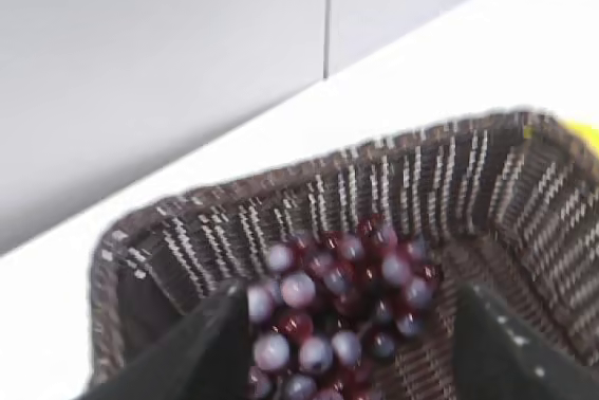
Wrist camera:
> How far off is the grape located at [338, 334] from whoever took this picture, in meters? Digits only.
0.340
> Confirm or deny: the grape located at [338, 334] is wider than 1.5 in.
no
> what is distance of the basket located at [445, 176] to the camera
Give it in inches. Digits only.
14.3
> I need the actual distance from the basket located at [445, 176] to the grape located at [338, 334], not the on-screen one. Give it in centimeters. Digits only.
13.0
